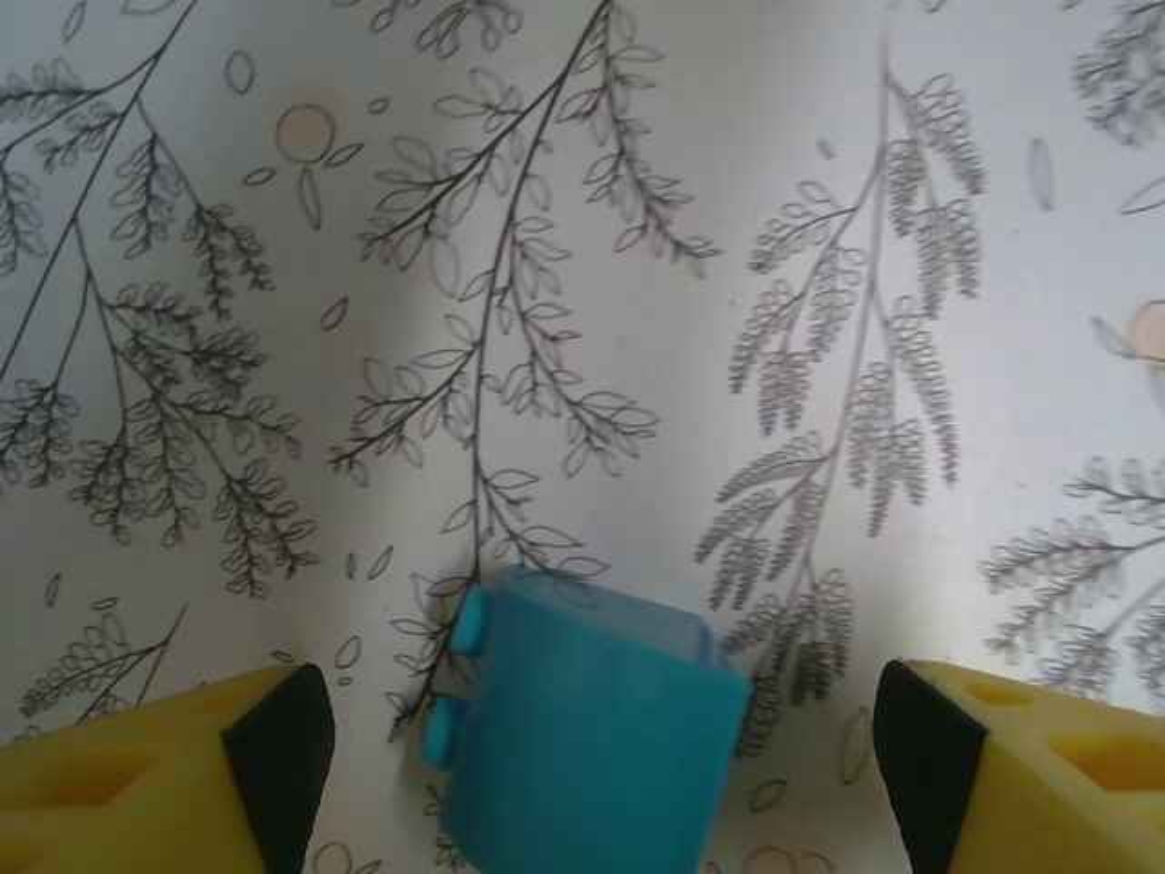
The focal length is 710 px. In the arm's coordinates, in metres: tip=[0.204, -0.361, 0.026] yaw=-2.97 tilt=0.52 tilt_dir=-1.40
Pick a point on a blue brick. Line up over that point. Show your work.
Blue brick: at (583, 729)
Going straight down, the gripper lands at: (602, 697)
Gap right in the picture: about -0.002 m
Gap up in the picture: about 0.002 m
Picture right, in the arm's axes = (cos(yaw), sin(yaw)) = (cos(-2.97), sin(-2.97)) = (-0.985, -0.171)
Picture up, in the arm's axes = (-sin(yaw), cos(yaw)) = (0.171, -0.985)
Move = gap right * picture right + gap up * picture up = -0.002 * (-0.985, -0.171) + 0.002 * (0.171, -0.985) = (0.002, -0.002) m
New position = tip + move = (0.204, -0.361) + (0.002, -0.002) = (0.206, -0.363) m
Distance to move = sqrt(0.002^2 + (-0.002)^2) = 0.003 m
Lined up already (within 0.02 m)? 0.003 < 0.02, so yes
